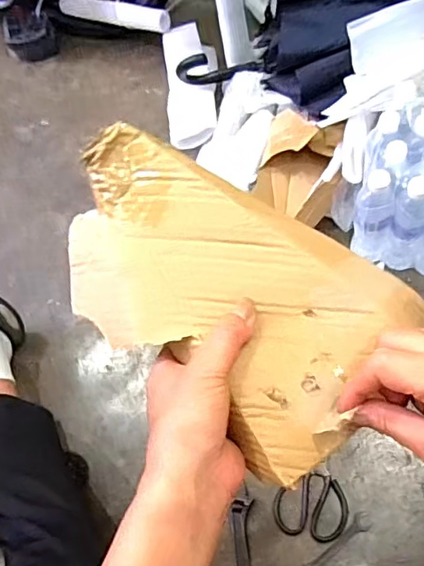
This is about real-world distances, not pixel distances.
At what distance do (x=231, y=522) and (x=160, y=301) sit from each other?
0.548m

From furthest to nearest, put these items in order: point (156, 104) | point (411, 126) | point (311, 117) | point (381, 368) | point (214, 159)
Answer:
point (156, 104) > point (214, 159) > point (311, 117) > point (411, 126) > point (381, 368)

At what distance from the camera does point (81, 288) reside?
42.6 centimetres

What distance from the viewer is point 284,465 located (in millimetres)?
318

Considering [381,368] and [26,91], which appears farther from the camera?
[26,91]

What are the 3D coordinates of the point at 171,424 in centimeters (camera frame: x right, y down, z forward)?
(-2.6, 8.9, 31.7)

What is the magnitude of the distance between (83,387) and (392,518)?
23.36 inches

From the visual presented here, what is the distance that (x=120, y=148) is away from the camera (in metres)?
0.419

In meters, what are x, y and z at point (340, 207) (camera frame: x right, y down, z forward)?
(0.243, -0.137, 0.982)

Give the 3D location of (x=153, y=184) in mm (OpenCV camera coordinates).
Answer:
(-40, -69, 407)

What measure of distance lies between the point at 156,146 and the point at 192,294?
0.386ft

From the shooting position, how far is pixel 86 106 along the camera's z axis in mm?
1289

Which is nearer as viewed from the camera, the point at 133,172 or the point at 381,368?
the point at 381,368

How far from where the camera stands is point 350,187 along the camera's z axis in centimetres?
96.9

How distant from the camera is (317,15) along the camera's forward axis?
104.8 centimetres

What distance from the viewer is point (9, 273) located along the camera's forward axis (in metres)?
1.162

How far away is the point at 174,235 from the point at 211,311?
6.4 centimetres

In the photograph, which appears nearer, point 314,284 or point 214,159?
point 314,284

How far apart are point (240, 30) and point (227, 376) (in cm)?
96.2

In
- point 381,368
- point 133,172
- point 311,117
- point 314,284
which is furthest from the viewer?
point 311,117

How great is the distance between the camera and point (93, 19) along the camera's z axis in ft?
4.366

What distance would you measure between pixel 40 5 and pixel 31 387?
0.907m

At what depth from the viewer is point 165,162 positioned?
41.2cm
